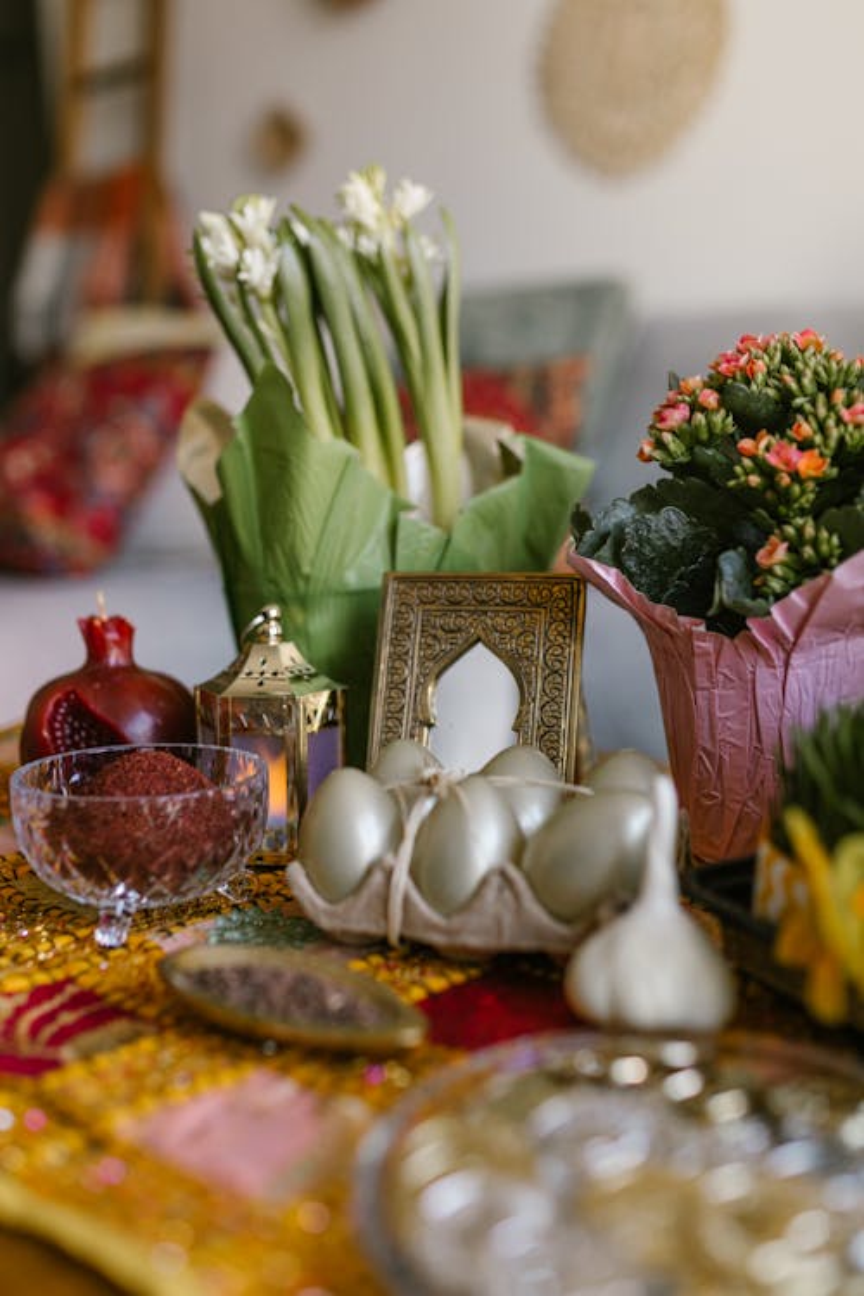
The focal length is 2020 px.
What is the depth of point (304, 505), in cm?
109.9
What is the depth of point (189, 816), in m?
0.862
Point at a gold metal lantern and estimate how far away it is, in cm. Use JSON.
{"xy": [275, 721], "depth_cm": 98.3}
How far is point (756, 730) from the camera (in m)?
0.916
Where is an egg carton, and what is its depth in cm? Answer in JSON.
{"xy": [429, 927], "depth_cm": 82.4}
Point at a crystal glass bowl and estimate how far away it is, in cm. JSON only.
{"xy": [140, 823], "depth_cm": 85.3}
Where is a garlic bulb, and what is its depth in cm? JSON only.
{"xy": [652, 951], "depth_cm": 74.4}
